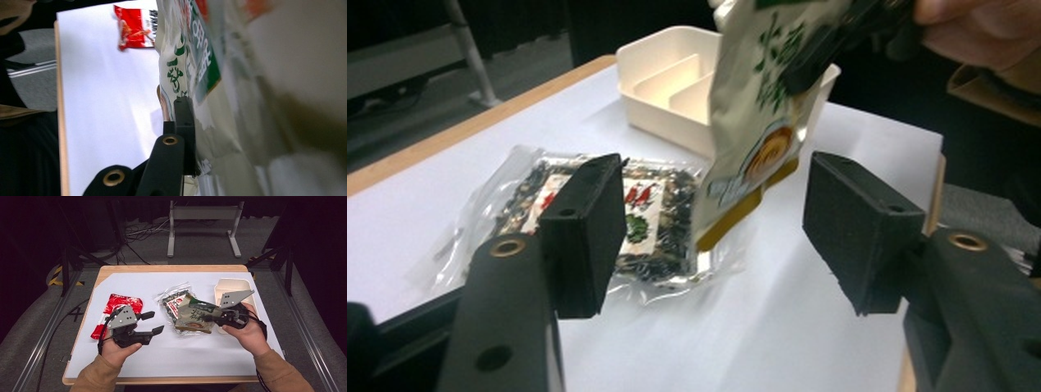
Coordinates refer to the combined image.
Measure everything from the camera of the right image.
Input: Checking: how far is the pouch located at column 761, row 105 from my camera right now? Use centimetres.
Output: Approximately 19.8 centimetres.
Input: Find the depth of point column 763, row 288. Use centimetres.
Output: I'd estimate 29.2 centimetres.
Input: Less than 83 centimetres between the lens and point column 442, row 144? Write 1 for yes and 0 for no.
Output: 1
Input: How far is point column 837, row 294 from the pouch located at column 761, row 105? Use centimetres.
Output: They're about 17.8 centimetres apart.
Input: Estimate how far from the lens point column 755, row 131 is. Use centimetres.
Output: Its depth is about 20.4 centimetres.
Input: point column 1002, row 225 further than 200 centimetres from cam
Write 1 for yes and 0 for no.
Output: 0
